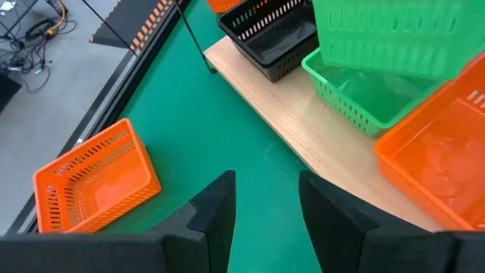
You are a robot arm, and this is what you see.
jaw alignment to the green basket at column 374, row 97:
14.8 cm right, then 0.2 cm up.
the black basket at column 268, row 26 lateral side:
Right.
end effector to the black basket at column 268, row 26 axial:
31.6 cm.
